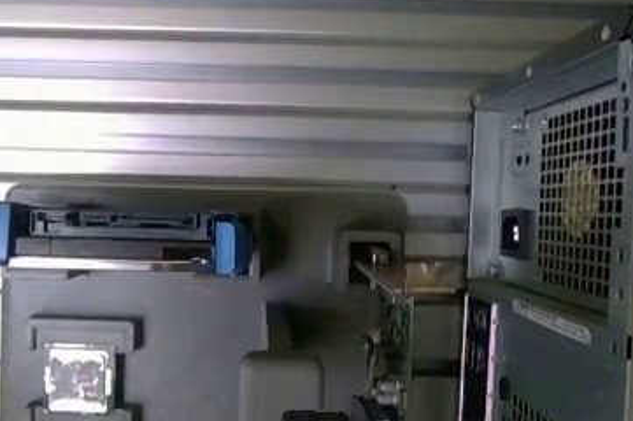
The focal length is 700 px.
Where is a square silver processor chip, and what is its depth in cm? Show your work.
Pixel: (78, 371)
Edges: (44, 378), (113, 378)
Span in the image = 113 − 44 = 69 px
Actual span ≈ 3.6 cm
Depth = focal length × actual span ÷ span in the image = 700 × 3.6 ÷ 69 = 36.5 cm
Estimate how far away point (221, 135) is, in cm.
37.8
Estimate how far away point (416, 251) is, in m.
0.38
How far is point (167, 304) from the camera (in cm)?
37.1
